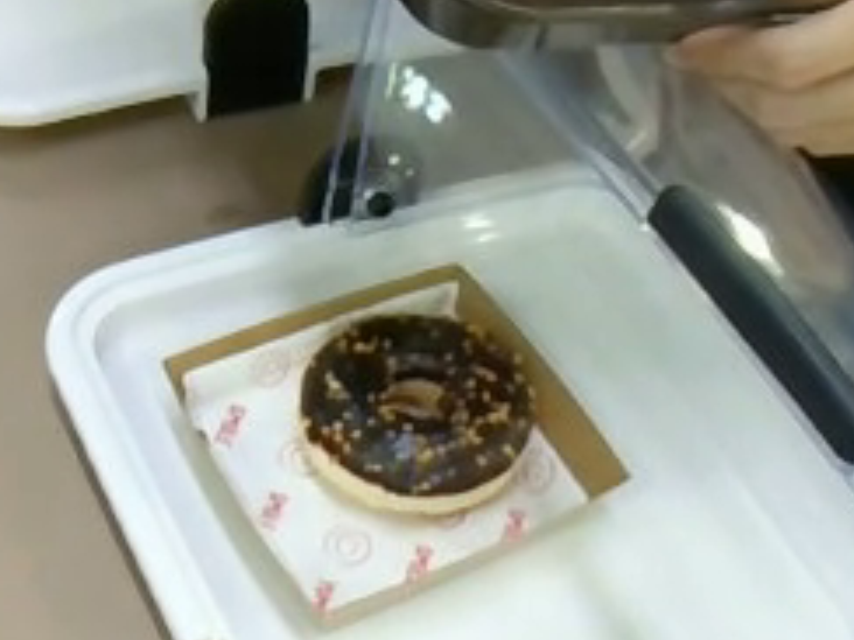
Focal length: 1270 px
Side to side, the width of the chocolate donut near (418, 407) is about 9 cm.
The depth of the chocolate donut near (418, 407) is 50 cm.
